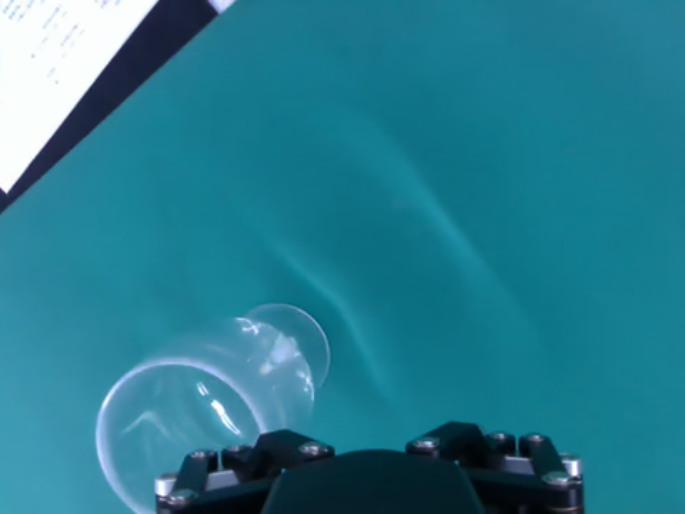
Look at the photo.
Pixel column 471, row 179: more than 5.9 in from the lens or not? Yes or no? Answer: Yes
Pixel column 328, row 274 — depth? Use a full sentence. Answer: The depth of pixel column 328, row 274 is 15.7 in.
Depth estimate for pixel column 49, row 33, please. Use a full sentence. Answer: Seen from the camera, pixel column 49, row 33 lies at a depth of 16.3 in.
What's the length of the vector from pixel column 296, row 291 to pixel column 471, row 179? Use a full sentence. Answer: distance from pixel column 296, row 291 to pixel column 471, row 179 is roughly 5.0 in
